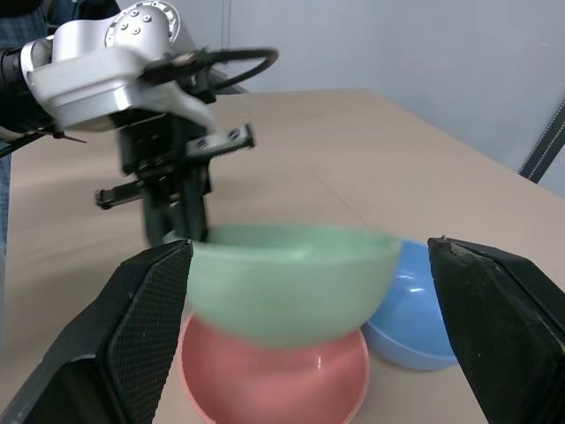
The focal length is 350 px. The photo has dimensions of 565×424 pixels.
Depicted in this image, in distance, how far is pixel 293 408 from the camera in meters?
0.258

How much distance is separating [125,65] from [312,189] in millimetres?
380

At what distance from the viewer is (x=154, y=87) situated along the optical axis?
174 mm

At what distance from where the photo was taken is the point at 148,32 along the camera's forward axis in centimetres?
22.2

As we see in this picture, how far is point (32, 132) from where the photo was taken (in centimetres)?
25.7

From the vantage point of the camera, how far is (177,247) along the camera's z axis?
0.093 m

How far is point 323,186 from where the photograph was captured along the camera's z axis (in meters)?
0.518

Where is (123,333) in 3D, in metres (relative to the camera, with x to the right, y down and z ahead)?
(-0.027, 0.022, 0.061)

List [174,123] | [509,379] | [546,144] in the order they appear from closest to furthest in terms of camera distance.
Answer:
1. [509,379]
2. [174,123]
3. [546,144]

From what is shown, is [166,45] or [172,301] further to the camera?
[166,45]

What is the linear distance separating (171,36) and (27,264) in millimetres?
270

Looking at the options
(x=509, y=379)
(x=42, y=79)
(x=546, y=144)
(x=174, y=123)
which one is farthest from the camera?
(x=546, y=144)

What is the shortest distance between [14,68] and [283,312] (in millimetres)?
227

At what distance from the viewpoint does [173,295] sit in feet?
0.282

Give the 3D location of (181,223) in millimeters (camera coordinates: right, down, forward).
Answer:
(-61, 7, 220)

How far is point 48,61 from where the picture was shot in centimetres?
22.6

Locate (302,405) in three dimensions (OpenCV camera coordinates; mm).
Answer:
(19, 147, 258)

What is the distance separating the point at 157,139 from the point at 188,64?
0.230ft

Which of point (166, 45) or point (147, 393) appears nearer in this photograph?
point (147, 393)

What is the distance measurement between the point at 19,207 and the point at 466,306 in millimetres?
473

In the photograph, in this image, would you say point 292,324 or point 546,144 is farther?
point 546,144

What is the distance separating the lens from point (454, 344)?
8.5 cm

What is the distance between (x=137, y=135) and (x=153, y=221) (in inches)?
2.20
